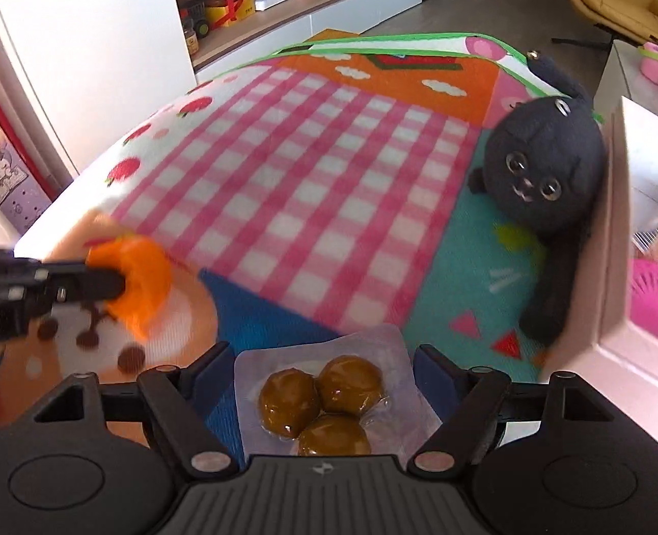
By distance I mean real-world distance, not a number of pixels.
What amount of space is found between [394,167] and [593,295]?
0.146 m

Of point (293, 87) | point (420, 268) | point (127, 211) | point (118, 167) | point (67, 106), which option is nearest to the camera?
point (420, 268)

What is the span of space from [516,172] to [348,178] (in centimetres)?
10.1

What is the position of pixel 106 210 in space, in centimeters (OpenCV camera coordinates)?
(-14.7, -3.7, 22.0)

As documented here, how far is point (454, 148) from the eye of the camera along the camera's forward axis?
24.8 centimetres

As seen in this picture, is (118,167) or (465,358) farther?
(118,167)

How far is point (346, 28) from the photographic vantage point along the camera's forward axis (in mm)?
1420

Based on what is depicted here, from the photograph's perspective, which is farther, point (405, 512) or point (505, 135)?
point (505, 135)

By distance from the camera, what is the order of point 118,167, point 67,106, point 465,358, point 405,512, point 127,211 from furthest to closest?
point 67,106 → point 118,167 → point 127,211 → point 465,358 → point 405,512

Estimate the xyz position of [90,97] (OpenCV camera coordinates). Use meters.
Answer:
(-0.568, -0.403, 0.710)

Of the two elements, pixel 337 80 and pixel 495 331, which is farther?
pixel 337 80

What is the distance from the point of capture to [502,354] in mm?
164

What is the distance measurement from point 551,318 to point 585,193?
0.215ft

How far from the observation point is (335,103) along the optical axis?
0.275m

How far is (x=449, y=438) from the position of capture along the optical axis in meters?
0.064

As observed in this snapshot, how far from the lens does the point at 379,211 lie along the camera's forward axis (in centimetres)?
21.5

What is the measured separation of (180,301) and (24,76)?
788mm

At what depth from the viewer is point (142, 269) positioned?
0.173m

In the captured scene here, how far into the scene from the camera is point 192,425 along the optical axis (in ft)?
0.219

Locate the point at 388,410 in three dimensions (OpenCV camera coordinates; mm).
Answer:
(25, 61, 153)

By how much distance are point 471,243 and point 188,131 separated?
21.3 cm

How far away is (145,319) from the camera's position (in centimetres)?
17.4

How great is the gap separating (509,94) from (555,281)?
8.34 inches
